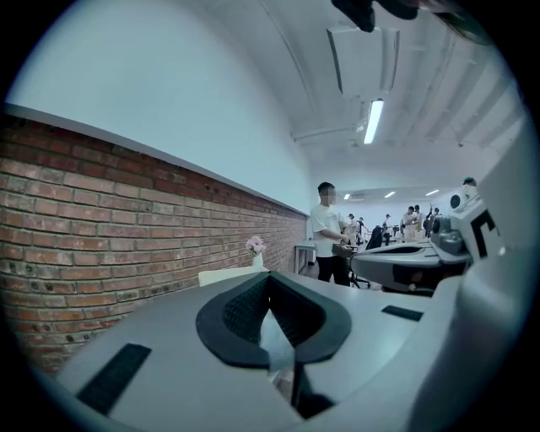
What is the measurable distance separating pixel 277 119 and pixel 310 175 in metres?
2.34

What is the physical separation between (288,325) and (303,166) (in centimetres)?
309.8

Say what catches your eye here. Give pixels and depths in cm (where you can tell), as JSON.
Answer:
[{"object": "strip light", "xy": [372, 120], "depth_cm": 149.6}, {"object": "white ceiling", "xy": [423, 92]}]

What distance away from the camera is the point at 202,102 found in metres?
0.54

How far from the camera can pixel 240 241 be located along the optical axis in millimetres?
1042

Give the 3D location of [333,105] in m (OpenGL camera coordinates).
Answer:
(1.168, 1.917, -1.698)

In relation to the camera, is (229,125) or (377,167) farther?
(377,167)

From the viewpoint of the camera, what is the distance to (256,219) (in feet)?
4.13

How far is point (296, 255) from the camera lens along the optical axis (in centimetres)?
243.7

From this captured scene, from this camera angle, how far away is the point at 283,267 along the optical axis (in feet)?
6.27

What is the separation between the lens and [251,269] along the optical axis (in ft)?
2.32

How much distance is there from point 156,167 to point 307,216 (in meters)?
3.37

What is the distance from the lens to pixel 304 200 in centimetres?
266.5

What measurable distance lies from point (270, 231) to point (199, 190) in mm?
1002

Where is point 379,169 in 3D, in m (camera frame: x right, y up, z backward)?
(3.137, 1.230, -2.796)

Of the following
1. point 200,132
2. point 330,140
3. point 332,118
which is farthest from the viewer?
point 330,140

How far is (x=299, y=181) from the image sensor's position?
92.33 inches

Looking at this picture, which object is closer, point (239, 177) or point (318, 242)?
point (239, 177)
